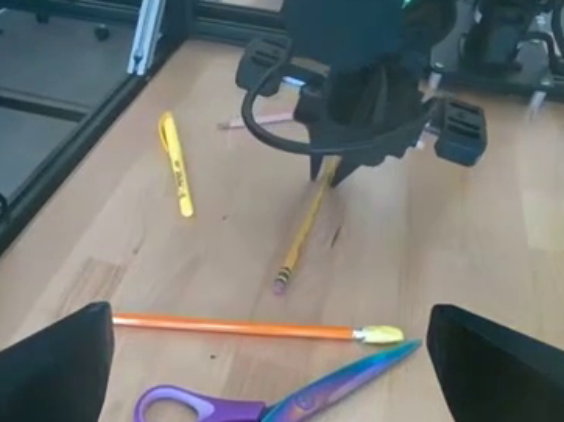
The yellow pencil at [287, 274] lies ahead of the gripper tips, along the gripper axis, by 23.9 centimeters.
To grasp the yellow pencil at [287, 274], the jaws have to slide right.
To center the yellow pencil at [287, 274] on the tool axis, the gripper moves 3.6 centimeters right and 8.5 centimeters down.
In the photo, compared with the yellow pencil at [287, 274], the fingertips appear lower.
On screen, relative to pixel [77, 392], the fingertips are higher.
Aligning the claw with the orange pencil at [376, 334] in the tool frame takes 8.8 centimeters right and 10.5 centimeters down.
